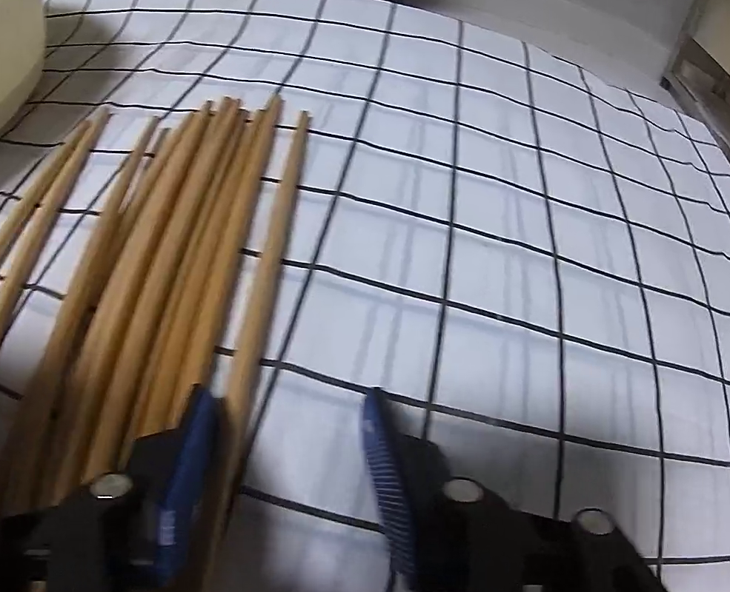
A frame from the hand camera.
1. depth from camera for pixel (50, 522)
The depth is 6 centimetres.
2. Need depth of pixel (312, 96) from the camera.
Roughly 22 centimetres.
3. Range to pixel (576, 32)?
Maybe 36 centimetres.
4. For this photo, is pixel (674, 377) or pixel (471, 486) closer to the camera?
Should be pixel (471, 486).
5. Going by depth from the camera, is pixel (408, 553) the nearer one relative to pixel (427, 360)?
yes
